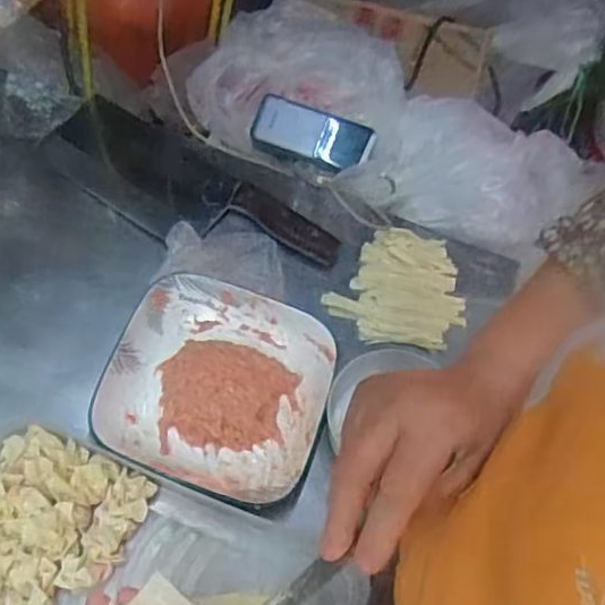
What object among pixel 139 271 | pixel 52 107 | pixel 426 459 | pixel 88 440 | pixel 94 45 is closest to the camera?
pixel 426 459

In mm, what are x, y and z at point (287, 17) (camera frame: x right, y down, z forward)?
(-26, -347, 834)

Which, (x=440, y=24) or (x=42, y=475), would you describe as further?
(x=440, y=24)

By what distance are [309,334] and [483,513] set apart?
306 mm

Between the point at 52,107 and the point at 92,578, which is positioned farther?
the point at 52,107

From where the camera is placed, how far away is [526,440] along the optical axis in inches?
10.74

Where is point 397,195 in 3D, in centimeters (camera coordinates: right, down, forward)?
(9.2, -10.8, 70.7)

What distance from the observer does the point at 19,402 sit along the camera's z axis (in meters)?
0.511

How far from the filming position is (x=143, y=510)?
18.89 inches

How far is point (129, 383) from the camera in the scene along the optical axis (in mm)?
532

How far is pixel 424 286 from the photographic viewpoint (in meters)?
0.641

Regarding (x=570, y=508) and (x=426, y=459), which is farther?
(x=426, y=459)

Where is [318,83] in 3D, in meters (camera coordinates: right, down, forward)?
(0.012, -0.241, 0.756)

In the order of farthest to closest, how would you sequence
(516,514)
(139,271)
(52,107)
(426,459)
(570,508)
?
(52,107), (139,271), (426,459), (516,514), (570,508)

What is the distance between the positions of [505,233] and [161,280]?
362 mm

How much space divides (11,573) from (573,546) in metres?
0.381

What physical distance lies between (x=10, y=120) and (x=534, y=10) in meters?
0.700

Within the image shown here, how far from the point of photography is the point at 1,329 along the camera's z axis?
0.552m

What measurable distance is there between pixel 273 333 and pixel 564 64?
650 millimetres

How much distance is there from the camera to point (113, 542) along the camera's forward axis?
1.499 feet

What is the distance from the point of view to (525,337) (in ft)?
1.203

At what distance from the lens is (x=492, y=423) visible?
12.40 inches

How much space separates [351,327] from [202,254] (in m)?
0.154
